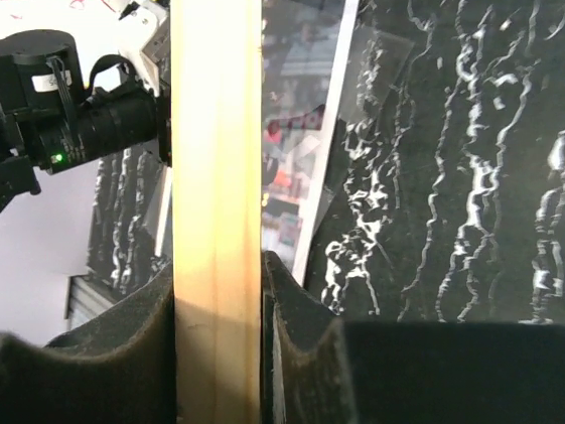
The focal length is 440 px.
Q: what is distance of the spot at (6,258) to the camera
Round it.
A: roughly 79 cm
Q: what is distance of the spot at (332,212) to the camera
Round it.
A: roughly 50 cm
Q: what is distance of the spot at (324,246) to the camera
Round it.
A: roughly 50 cm
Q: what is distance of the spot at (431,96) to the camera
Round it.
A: roughly 43 cm
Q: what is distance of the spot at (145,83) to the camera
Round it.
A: roughly 40 cm
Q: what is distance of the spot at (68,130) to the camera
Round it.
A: roughly 37 cm
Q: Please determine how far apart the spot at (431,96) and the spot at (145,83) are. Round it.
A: roughly 27 cm
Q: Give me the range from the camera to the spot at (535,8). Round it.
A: roughly 38 cm
